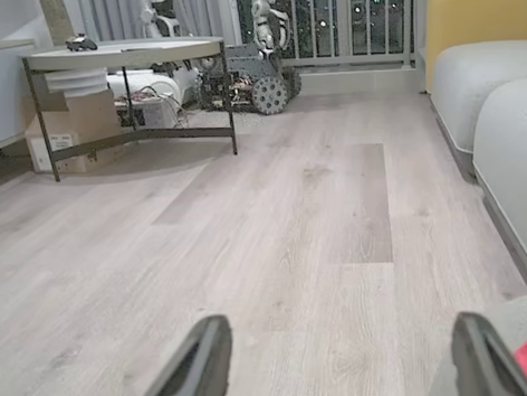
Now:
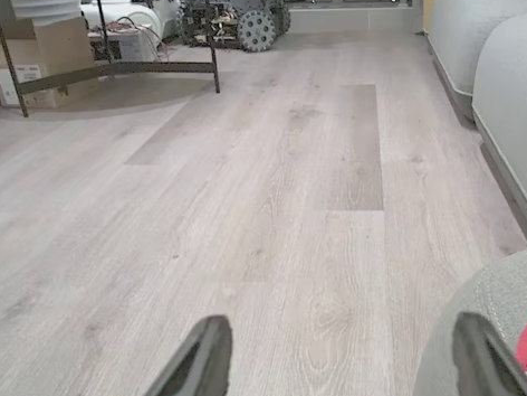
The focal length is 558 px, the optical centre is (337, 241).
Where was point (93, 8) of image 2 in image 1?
[118, 79]
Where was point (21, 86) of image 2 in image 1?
[54, 154]
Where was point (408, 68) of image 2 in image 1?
[413, 126]
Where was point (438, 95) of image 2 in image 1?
[442, 151]
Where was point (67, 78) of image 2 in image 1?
[96, 146]
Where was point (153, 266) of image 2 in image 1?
[182, 319]
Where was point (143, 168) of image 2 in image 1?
[169, 227]
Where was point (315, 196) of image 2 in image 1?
[329, 250]
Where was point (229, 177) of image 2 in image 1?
[249, 234]
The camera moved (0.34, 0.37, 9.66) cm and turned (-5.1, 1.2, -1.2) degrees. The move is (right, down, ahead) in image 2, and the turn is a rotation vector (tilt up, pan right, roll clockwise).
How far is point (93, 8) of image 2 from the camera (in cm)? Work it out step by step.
Match in image 1: (118, 79)
Lens distortion: small
With the camera's turn undone = (118, 79) rotated by (5.1, -1.2, 1.2) degrees = (101, 17)
Disparity in y = 17 - 8 = 9 px, too small to triangulate
Depth ~ 236.0 cm
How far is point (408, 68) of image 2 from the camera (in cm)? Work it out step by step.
Match in image 1: (413, 126)
Lens distortion: small
With the camera's turn undone = (413, 126) rotated by (5.1, -1.2, 1.2) degrees = (406, 75)
Disparity in y = 75 - 68 = 7 px, too small to triangulate
Depth ~ 249.9 cm
